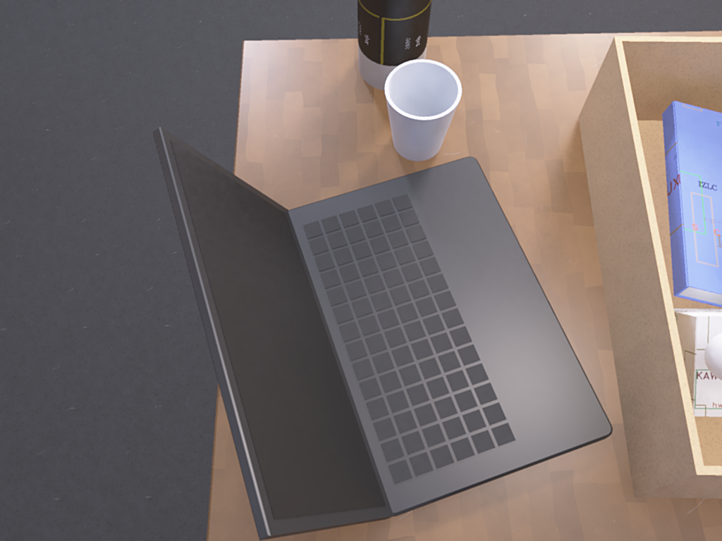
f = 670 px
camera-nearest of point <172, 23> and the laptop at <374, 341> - the laptop at <374, 341>
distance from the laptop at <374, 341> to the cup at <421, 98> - 267 millimeters
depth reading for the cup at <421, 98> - 710 millimeters
